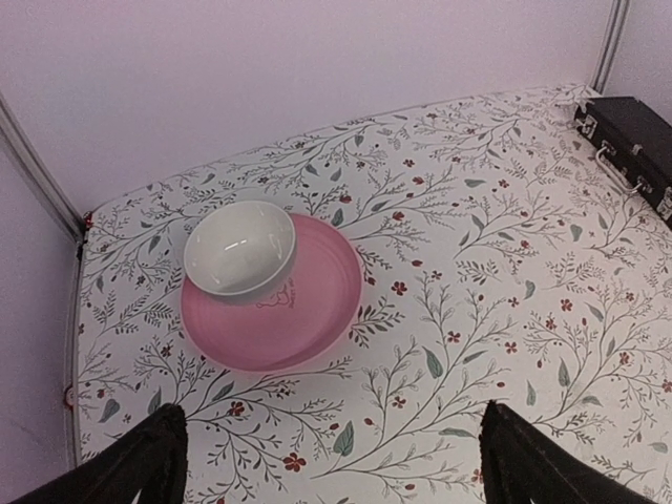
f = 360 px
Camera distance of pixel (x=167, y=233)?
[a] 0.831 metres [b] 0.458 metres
b
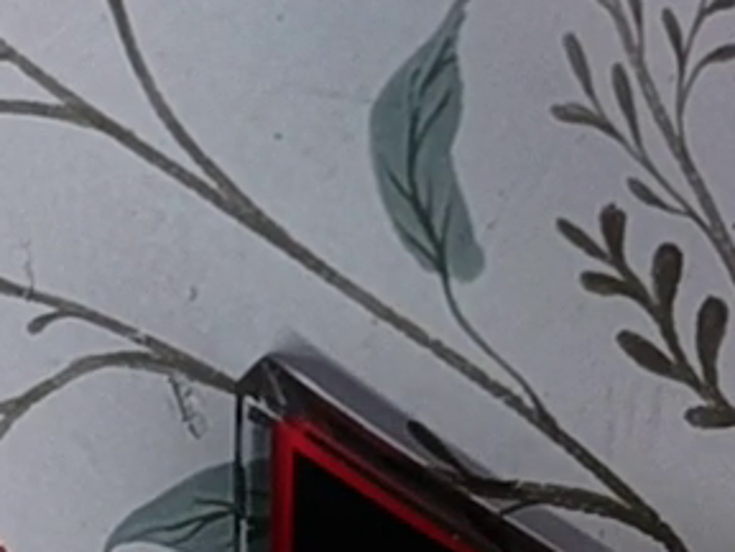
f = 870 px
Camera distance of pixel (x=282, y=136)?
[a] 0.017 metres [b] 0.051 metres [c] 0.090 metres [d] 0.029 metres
c
